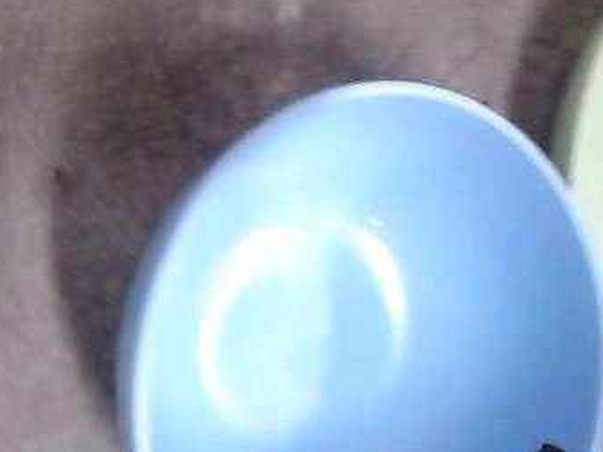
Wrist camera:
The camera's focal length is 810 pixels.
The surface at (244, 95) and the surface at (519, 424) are 0.121 m apart.
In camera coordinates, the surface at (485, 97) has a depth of 0.279 m.
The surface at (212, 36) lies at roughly 0.227 m from the camera.
